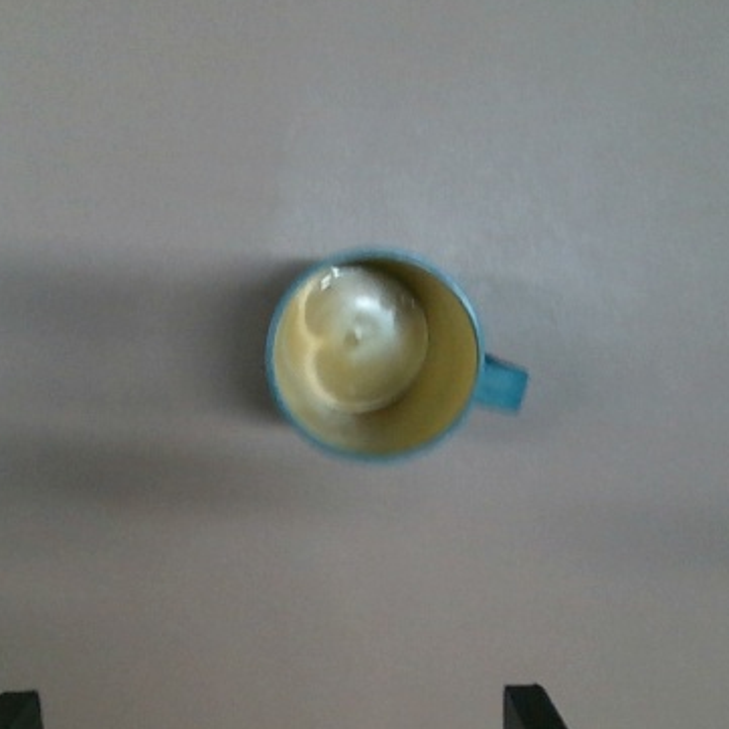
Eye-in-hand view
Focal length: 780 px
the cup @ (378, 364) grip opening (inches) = 3.7
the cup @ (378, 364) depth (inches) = 15.0
